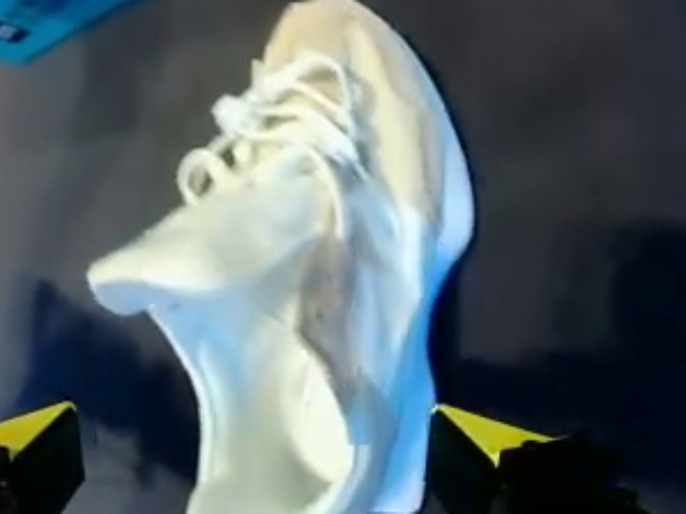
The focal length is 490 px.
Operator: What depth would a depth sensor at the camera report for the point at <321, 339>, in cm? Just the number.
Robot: 16.4
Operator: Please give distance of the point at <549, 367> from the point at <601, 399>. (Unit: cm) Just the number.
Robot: 3.3
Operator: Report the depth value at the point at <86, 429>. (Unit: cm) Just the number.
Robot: 41.3
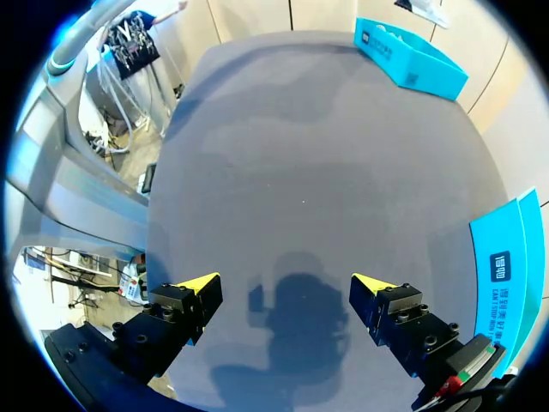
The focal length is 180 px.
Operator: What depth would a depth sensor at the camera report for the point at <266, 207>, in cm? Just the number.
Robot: 27.0
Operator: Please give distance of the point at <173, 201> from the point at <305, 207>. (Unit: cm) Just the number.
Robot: 24.0
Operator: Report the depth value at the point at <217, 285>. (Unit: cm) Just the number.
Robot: 10.4
